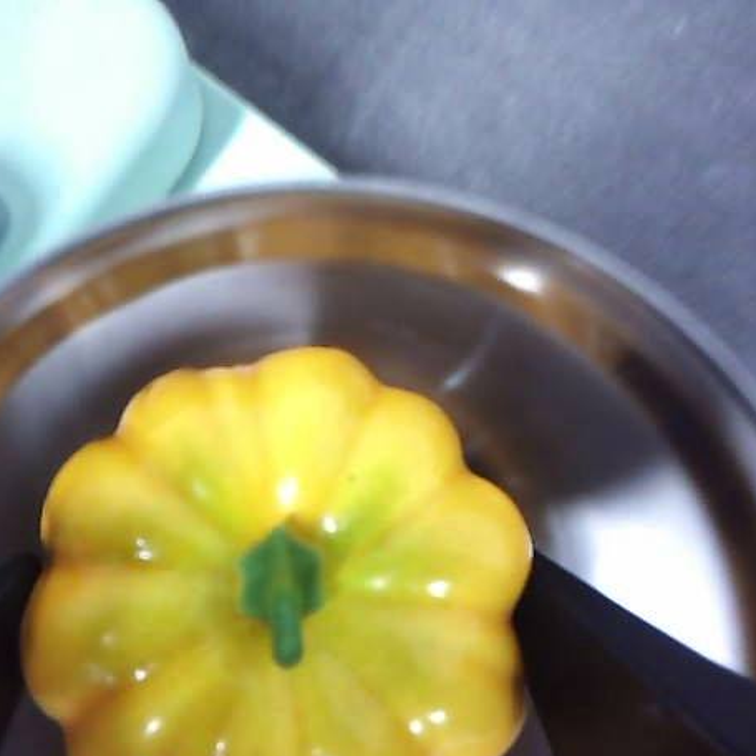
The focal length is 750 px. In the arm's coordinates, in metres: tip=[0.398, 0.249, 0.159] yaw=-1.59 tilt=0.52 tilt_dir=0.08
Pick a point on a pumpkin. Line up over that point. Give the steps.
Pumpkin: pixel (284, 572)
Where the gripper would land: (277, 574)
Offset right in the image ≈ 0.002 m
Offset up in the image ≈ 0.004 m
Image right, in the arm's axes = (cos(yaw), sin(yaw)) = (cos(-1.59), sin(-1.59)) = (-0.019, -1.000)
Image up, in the arm's axes = (-sin(yaw), cos(yaw)) = (1.000, -0.019)
Move = offset right × image right + offset up × image up = 0.002 × (-0.019, -1.000) + 0.004 × (1.000, -0.019) = (0.004, -0.002) m
Goal = tip + move = (0.398, 0.249) + (0.004, -0.002) = (0.402, 0.247) m
Distance to move = √(0.004² + (-0.002)²) = 0.004 m
Lined up to begin with (within 0.02 m)? 0.004 < 0.02, so yes
